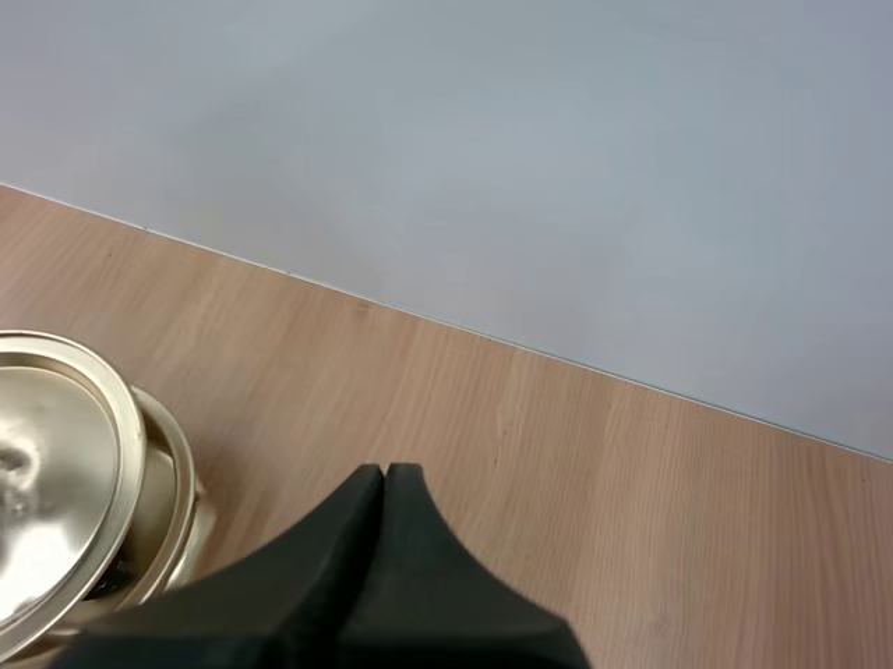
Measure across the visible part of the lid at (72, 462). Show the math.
Physical span ~ 13.0 cm
Edge pixels: (72, 343), (72, 605)
Apparent span = 605 - 343 = 262 px
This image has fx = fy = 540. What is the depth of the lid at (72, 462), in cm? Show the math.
Distance from the camera = focal length * physical span / apparent span = 540 * 13.0 / 262 = 26.8 cm
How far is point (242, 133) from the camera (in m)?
0.33
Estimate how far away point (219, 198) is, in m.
0.40
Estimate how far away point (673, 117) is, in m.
0.23
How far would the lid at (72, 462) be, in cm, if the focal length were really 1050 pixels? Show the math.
Distance from the camera = focal length * physical span / apparent span = 1050 * 13.0 / 262 = 52.1 cm
